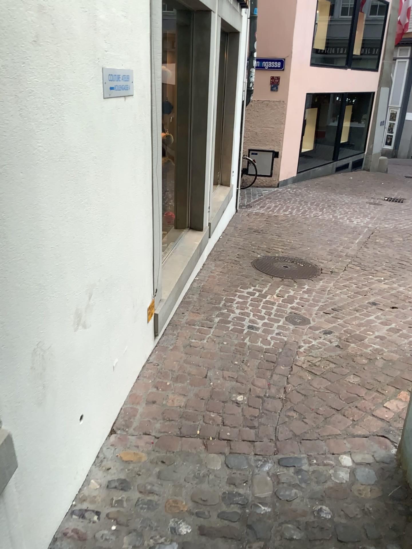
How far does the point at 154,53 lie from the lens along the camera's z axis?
2.27 m

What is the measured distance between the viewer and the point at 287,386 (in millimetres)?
2705

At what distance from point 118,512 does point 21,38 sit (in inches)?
65.4

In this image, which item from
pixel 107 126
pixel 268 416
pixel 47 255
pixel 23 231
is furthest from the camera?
pixel 268 416

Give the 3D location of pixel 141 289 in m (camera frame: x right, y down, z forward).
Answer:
(-0.37, 0.12, 2.68)

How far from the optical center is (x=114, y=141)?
75.4 inches

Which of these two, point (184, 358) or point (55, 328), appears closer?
point (55, 328)

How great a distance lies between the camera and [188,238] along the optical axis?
4324 mm

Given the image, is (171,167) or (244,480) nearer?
(244,480)

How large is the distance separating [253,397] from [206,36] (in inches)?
119

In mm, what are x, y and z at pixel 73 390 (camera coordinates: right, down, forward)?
(-494, 456, 1705)

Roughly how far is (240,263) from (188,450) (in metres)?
2.81

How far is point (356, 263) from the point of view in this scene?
497 cm

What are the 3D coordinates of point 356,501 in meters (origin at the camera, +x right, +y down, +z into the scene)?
(0.63, 0.97, 1.89)

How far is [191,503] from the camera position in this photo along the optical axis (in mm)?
1858

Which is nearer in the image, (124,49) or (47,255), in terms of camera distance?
(47,255)

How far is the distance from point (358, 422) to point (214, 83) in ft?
10.0

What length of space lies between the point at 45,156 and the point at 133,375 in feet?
5.15

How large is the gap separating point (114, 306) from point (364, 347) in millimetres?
1869

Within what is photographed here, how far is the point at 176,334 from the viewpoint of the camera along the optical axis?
320 cm

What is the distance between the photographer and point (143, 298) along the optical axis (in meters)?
2.73

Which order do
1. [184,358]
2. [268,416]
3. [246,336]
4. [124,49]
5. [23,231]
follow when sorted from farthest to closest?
[246,336] → [184,358] → [268,416] → [124,49] → [23,231]

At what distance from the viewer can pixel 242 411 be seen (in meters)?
2.46
